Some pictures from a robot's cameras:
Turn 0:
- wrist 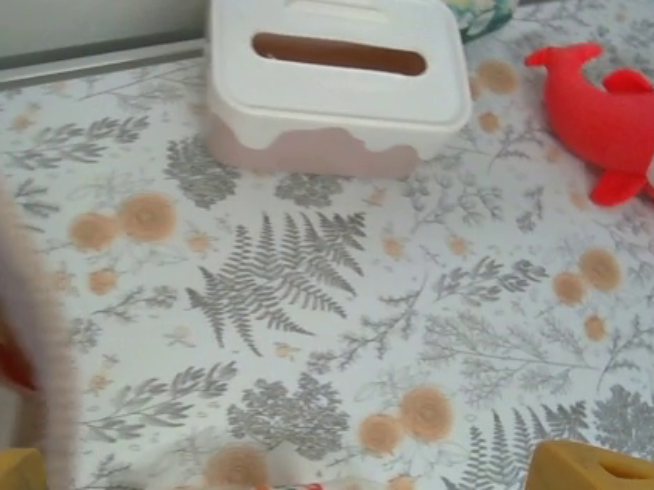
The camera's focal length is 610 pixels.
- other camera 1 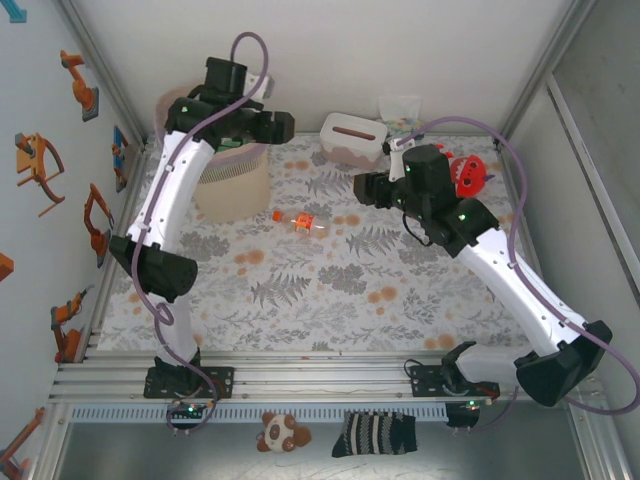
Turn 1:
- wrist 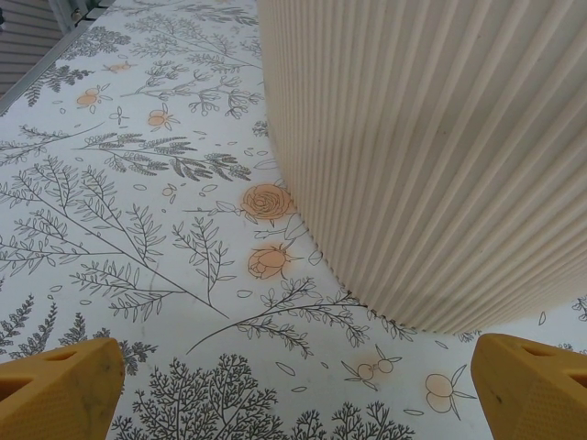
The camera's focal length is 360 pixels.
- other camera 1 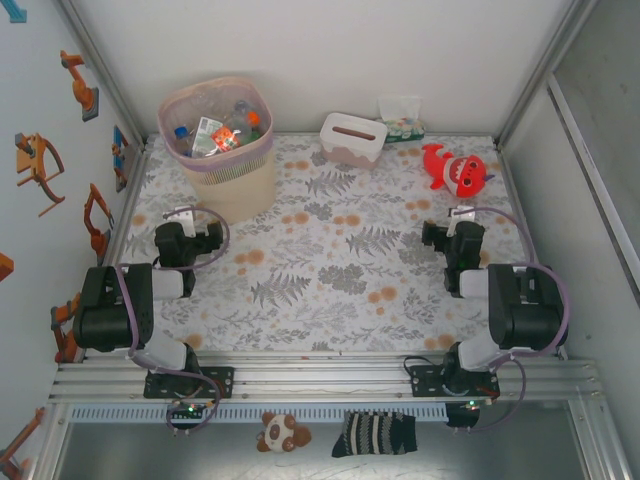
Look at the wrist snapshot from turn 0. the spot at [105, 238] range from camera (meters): 0.43
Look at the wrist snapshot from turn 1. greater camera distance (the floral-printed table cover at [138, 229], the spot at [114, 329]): floral-printed table cover at [138, 229]
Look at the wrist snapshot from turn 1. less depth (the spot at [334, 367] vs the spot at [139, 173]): spot at [334, 367]
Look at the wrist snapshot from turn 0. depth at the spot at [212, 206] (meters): 0.46
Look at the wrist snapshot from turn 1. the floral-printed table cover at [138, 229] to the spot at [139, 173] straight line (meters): 0.04
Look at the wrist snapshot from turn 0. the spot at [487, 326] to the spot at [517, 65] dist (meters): 0.27
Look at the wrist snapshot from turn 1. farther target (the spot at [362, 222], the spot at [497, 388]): spot at [362, 222]
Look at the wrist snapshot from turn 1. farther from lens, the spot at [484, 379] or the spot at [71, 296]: spot at [71, 296]
